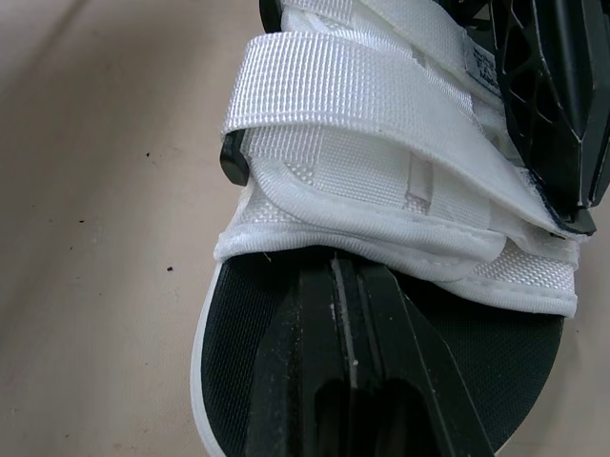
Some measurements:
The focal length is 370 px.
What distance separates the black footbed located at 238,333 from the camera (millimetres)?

87 millimetres.

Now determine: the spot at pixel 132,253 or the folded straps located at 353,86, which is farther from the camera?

The spot at pixel 132,253.

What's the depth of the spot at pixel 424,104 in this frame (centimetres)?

8.3 centimetres.

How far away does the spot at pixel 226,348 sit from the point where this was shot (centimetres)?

8.7 centimetres.

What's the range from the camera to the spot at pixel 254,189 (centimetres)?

8.5 centimetres.

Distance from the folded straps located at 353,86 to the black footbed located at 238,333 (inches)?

2.4 inches.

